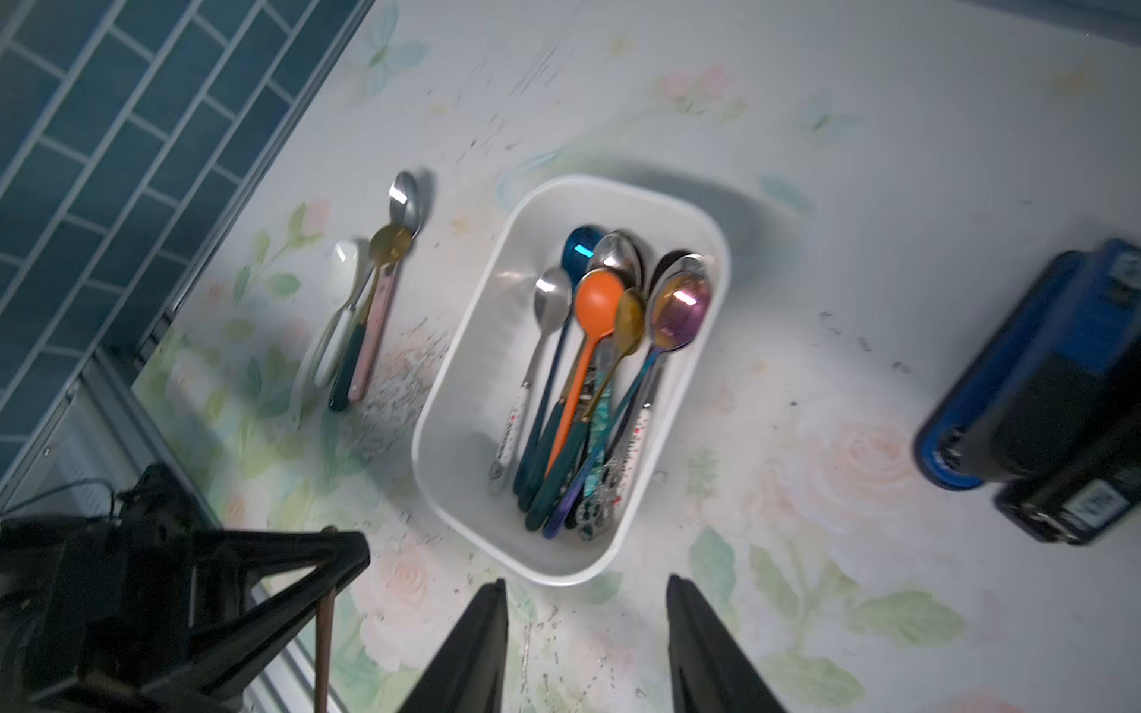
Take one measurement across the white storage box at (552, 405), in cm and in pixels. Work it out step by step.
Real size: about 25.2 cm
Edge pixels: (490, 554), (643, 189)
Size in pixels = sqrt((643 - 490)^2 + (554 - 189)^2) = 396 px
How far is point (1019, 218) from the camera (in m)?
0.270
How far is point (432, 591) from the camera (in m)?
0.335
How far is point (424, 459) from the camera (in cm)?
29.4
